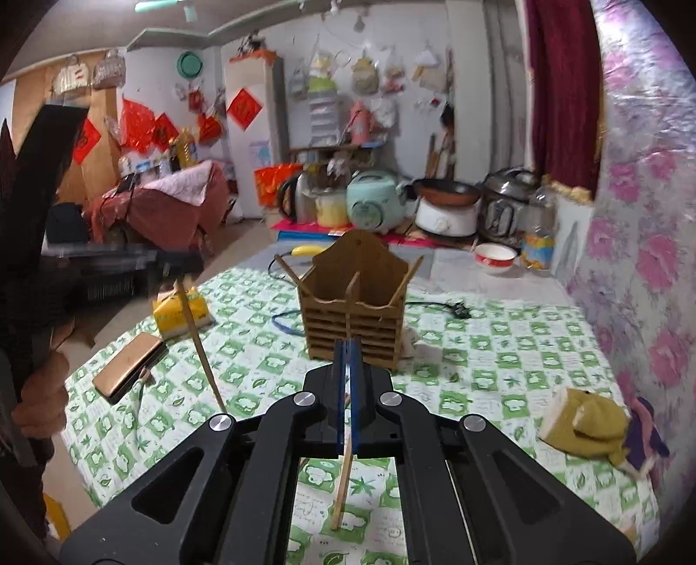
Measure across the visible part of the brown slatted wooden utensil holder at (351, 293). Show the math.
Real size ≈ 15.6 cm
Opposite edges: (337, 338), (353, 230)
Size in the image = √((353 - 337)² + (338 - 230)²) = 109 px
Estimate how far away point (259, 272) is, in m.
0.732
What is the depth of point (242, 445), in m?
0.063
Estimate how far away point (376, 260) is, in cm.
37.4
